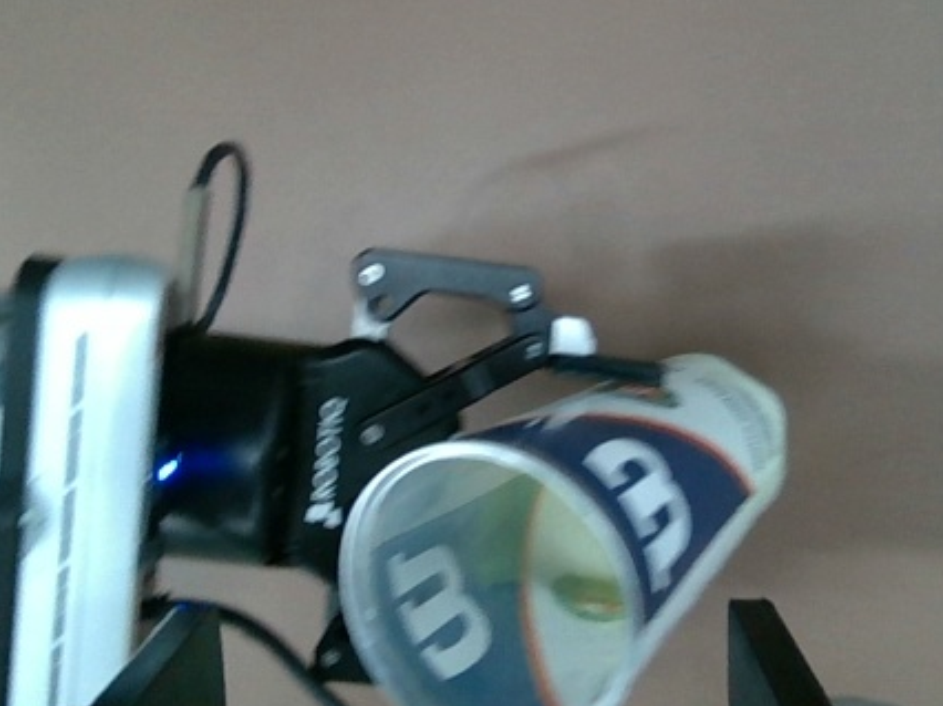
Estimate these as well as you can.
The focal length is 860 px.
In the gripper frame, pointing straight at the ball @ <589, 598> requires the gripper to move down.
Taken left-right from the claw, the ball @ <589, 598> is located 1.1 inches right.
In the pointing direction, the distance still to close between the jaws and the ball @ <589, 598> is 2.8 inches.
